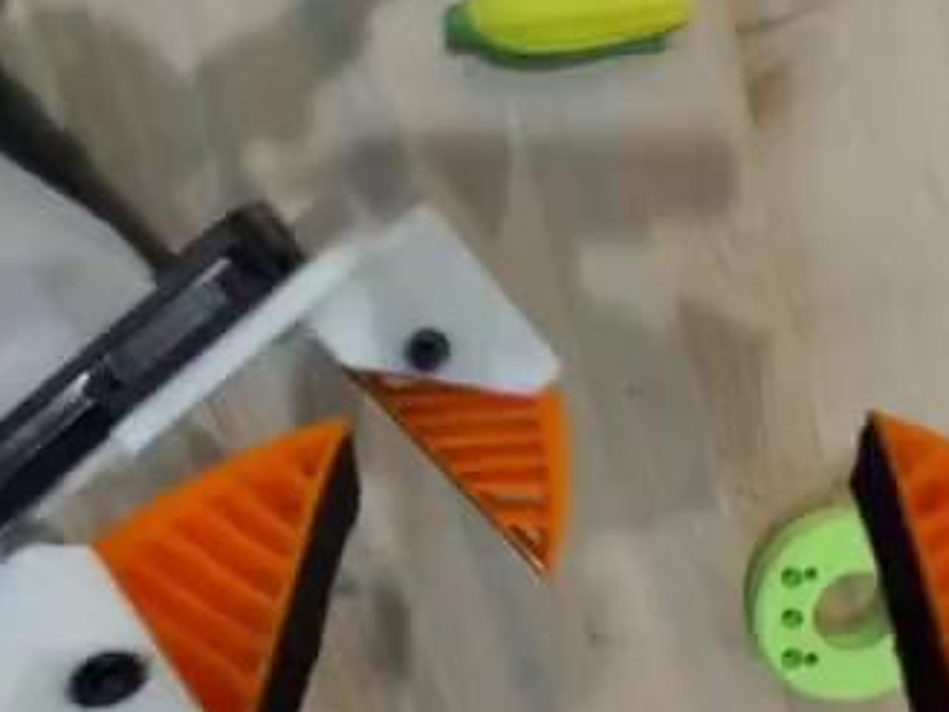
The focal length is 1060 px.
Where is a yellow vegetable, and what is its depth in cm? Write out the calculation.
Position in the image: (574, 10)
Endpoints: (442, 23), (693, 4)
Size in pixels = sqrt((693 - 442)**2 + (23 - 4)**2) = 252 px
Physical size ~ 9.0 cm
Depth = focal length * physical size / size in pixels = 1060 * 9.0 / 252 = 37.9 cm
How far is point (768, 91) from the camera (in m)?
0.415
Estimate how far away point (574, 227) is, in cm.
41.9
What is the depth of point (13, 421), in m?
0.217
